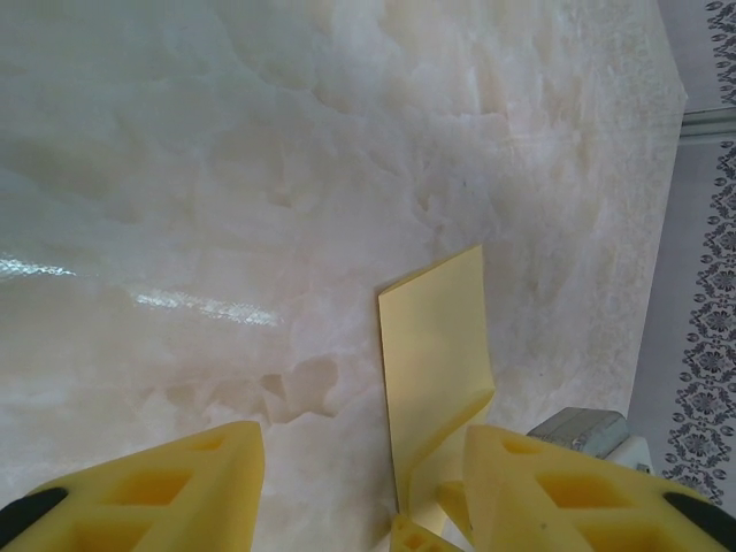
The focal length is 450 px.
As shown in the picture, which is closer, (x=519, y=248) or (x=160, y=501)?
(x=160, y=501)

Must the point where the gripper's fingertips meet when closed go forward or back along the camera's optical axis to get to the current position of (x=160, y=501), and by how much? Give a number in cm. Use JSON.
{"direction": "back", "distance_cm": 2.1}

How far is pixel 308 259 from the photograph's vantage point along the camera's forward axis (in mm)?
180

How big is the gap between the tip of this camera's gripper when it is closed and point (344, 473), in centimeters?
13.1

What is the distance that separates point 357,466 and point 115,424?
119 millimetres

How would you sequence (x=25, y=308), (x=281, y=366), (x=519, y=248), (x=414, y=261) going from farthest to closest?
(x=519, y=248)
(x=414, y=261)
(x=281, y=366)
(x=25, y=308)

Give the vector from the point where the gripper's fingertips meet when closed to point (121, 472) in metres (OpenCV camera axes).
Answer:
(-0.038, -0.005, -0.025)

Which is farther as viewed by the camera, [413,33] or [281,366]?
[413,33]

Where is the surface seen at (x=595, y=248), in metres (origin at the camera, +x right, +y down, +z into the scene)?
(0.224, -0.030, 0.430)

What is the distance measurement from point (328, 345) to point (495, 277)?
0.474 feet

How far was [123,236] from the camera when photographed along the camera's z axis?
13.0 centimetres

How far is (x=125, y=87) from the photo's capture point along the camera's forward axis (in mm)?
126

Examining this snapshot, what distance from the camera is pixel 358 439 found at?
0.21 metres

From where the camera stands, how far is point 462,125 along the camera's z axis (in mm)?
246

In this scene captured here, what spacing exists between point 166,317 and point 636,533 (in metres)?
0.13

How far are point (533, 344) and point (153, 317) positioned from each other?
291 millimetres

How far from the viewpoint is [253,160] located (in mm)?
157

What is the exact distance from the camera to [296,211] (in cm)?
17.3

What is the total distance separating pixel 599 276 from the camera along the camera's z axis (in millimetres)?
449

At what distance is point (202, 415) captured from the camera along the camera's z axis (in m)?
0.15

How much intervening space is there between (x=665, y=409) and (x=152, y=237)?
0.77 m

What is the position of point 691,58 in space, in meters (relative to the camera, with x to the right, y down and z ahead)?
(0.421, -0.282, 0.570)

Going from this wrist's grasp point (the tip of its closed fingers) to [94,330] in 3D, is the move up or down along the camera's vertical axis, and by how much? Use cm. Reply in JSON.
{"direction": "up", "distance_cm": 2.0}

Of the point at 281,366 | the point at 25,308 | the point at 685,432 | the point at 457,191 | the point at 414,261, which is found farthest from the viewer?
the point at 685,432

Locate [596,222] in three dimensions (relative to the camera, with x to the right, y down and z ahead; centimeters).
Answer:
(22.0, -5.4, 42.1)

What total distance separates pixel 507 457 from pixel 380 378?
0.15 m

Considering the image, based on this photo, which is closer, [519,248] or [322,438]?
[322,438]
